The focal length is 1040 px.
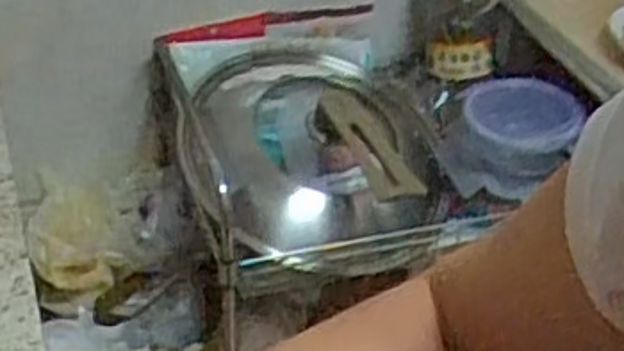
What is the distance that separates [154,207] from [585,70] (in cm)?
56.1

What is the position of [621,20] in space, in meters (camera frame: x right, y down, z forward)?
(0.350, -0.176, 1.199)

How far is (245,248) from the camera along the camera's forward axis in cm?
111.1

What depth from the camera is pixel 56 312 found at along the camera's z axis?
1.253 metres

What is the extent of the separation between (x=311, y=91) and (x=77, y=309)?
1.259ft

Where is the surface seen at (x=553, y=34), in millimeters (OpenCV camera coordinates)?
(298, -175, 1306)

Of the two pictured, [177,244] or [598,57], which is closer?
[177,244]

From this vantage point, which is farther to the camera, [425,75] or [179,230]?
[425,75]

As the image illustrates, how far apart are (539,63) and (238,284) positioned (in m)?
0.493

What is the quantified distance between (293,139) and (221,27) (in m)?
0.160

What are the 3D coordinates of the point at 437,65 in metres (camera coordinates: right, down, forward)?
(0.159, -0.140, 1.330)

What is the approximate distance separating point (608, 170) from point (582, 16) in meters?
1.019

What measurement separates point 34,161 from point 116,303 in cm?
20.0

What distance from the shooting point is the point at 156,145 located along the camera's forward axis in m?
1.271

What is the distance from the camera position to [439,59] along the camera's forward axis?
1.328m

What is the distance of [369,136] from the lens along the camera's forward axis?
1211mm

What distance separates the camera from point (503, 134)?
117.1cm

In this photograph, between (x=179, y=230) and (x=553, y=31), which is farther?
(x=553, y=31)

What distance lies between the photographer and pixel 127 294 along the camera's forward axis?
4.011ft

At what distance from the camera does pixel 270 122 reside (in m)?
1.240

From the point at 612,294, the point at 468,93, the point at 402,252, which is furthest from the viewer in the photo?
the point at 468,93

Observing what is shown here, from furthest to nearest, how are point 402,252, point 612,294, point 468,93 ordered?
1. point 468,93
2. point 402,252
3. point 612,294

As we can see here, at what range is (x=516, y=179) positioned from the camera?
3.833ft
